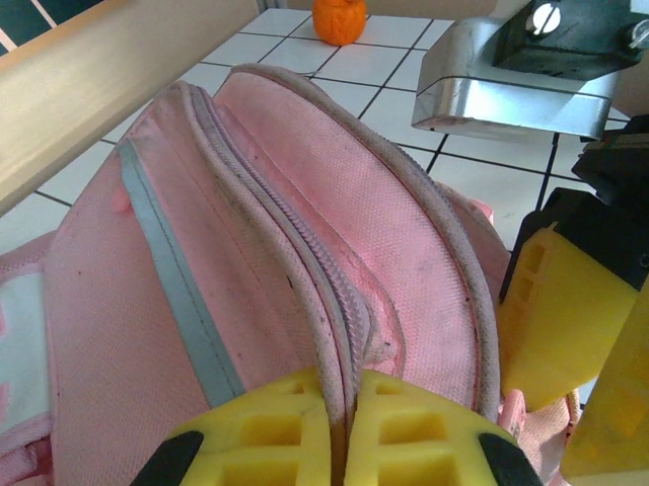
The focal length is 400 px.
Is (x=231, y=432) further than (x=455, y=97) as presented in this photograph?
No

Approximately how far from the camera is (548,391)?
14.3cm

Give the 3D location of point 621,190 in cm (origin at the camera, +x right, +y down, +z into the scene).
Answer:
(9.5, -1.7, 12.6)

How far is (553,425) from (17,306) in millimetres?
284

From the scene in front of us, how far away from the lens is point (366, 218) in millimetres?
101

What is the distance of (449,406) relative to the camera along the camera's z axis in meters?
0.074

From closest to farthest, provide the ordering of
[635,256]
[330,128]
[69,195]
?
[330,128]
[635,256]
[69,195]

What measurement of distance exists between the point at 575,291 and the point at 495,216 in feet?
0.700

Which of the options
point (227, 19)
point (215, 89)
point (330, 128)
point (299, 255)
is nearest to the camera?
point (299, 255)

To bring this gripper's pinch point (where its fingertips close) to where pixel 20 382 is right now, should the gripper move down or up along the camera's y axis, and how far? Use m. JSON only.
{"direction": "down", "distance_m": 0.037}

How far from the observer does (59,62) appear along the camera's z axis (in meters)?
0.470

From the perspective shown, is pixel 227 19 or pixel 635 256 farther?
pixel 227 19

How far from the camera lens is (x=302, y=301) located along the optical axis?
0.271ft

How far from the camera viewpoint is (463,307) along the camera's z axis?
101 mm

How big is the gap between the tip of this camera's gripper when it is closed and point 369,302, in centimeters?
2.3

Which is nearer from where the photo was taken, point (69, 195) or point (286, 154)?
point (286, 154)

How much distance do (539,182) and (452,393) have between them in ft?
1.028

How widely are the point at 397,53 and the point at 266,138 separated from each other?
49.1cm

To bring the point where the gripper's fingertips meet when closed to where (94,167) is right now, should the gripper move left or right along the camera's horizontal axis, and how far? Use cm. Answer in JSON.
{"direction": "left", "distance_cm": 26.6}

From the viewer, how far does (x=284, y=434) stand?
72 mm

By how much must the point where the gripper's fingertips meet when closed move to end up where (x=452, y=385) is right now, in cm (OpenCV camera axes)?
(3.0, 0.0, 0.4)

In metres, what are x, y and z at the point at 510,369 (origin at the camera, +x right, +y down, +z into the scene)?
(0.067, 0.044, 0.142)

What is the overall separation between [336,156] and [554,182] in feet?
1.035

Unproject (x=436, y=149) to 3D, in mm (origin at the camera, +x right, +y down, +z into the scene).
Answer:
(113, -96, 399)

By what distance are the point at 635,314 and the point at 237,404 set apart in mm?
95

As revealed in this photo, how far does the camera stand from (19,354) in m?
0.215

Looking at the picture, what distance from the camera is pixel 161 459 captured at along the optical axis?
58 millimetres
